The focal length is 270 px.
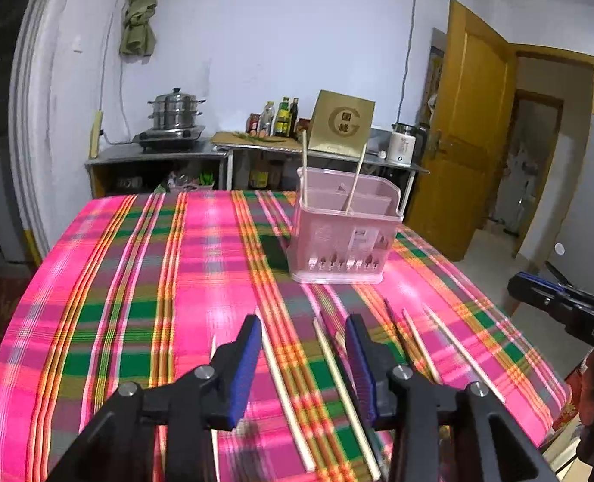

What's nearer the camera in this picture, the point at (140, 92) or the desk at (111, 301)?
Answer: desk at (111, 301)
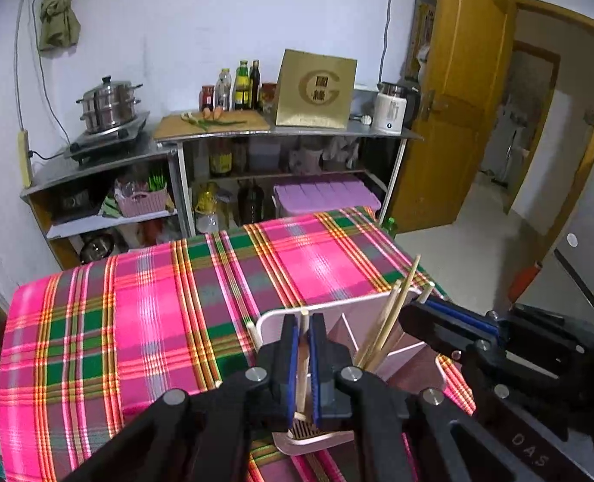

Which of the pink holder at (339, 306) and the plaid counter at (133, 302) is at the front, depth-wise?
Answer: pink holder
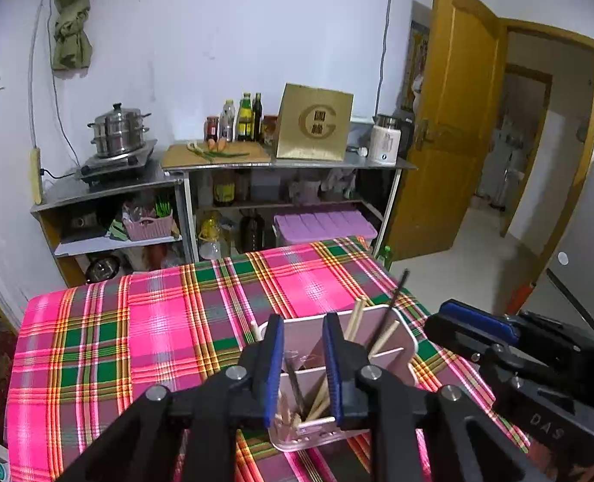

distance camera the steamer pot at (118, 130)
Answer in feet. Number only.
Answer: 2.8
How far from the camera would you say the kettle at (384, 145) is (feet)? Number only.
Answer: 3.7
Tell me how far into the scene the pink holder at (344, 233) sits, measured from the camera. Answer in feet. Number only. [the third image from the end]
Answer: 1.1
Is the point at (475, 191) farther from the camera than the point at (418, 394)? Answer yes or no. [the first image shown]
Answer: yes
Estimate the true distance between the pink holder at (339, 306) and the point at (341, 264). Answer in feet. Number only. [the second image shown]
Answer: 0.8
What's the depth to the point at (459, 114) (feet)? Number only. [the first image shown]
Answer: 4.3
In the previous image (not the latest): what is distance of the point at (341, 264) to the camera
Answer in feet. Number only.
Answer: 1.4
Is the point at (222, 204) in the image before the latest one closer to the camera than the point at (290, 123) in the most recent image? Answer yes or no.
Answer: no
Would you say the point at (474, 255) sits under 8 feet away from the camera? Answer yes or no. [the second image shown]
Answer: yes
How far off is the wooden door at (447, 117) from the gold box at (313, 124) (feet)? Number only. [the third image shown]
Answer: 2.9
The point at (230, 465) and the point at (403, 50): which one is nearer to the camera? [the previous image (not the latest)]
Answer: point at (230, 465)
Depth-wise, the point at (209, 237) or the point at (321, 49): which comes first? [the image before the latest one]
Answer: point at (209, 237)
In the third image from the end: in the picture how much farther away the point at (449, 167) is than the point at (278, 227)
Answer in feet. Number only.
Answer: 3.2
